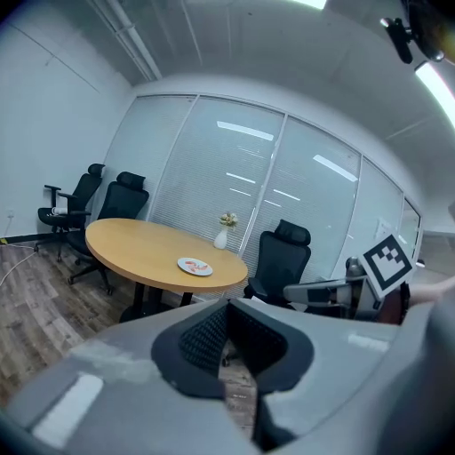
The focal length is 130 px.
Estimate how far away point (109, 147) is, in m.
1.419
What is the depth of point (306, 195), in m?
1.199
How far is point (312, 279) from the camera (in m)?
1.227
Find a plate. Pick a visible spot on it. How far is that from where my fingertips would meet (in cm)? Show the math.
Where the fingertips would meet: pixel (231, 290), depth ≈ 11.0 cm
Plate: pixel (191, 266), depth ≈ 54.4 cm
Ahead = object depth - fingertip depth = 54.4 - 11.0 = 43.4 cm
Right of the fingertips ≈ -13.6 cm
Down from the fingertips ≈ 10.4 cm
Distance = √(ahead² + right² + down²) = √(43.4² + (-13.6)² + 10.4²) = 46.7 cm
